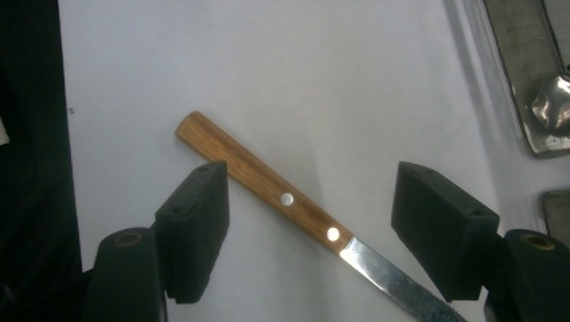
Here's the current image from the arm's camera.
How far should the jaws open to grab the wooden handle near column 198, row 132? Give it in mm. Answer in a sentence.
For the wooden handle near column 198, row 132, the width is 14 mm.
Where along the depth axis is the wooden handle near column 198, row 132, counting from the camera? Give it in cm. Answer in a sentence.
From where the picture was taken, the wooden handle near column 198, row 132 is about 13.9 cm away.
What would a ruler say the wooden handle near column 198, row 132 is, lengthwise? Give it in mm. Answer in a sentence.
The longest side of the wooden handle near column 198, row 132 is approximately 98 mm.
